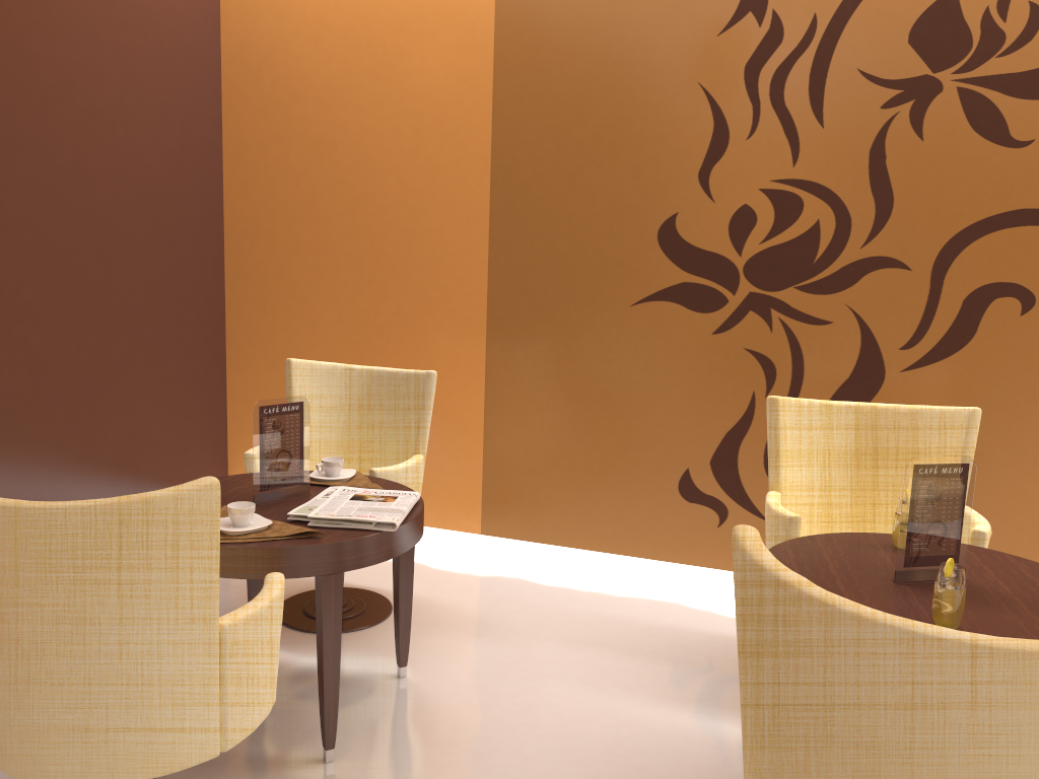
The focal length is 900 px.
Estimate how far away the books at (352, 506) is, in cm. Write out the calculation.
Edge pixels: (287, 515), (419, 494)
Physical size ≈ 41.9 cm
Size in pixels = √((419 - 287)² + (515 - 494)²) = 134 px
Distance = focal length × physical size / size in pixels = 900 × 41.9 / 134 = 281.4 cm
